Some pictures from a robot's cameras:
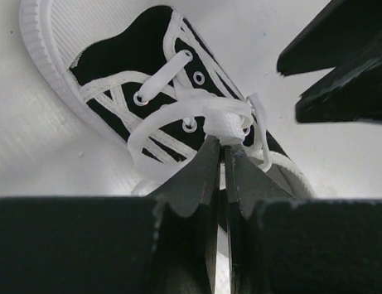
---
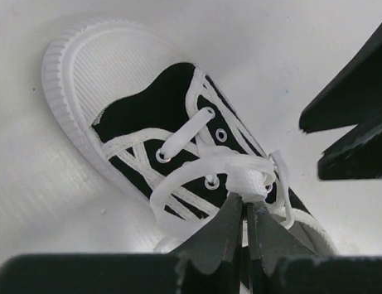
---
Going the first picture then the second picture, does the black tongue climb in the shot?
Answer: no
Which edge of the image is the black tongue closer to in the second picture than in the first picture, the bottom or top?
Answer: bottom
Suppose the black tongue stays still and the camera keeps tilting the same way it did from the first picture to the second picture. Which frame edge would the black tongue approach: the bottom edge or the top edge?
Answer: the bottom edge
